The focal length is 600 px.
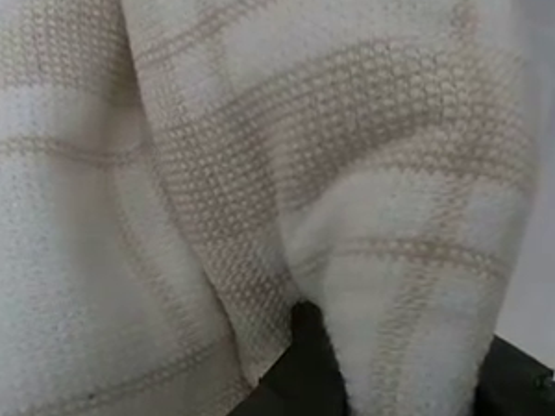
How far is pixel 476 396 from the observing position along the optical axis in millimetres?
69

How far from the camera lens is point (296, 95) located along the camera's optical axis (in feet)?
0.312

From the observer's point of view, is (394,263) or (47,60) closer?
(394,263)

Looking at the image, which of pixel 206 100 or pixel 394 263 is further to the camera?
pixel 206 100

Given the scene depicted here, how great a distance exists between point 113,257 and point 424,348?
0.210 ft

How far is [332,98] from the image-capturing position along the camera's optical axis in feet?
0.302

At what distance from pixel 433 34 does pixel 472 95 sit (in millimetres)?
11

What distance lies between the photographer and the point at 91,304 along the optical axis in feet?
0.356

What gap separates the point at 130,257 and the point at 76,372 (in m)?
0.023

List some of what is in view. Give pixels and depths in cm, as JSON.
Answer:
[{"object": "towel", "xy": [406, 389], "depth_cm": 7.3}]

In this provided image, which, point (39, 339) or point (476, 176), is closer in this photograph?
point (476, 176)

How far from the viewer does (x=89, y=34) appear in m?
0.118

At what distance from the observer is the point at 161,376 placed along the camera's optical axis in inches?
4.40

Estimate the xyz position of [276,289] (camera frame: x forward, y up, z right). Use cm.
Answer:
(11.1, -1.5, 0.0)

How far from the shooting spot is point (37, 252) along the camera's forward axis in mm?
108

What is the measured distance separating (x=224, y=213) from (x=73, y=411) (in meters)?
0.043

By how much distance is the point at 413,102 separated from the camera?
8.7 centimetres

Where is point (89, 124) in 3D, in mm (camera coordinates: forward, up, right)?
(119, 16, -36)
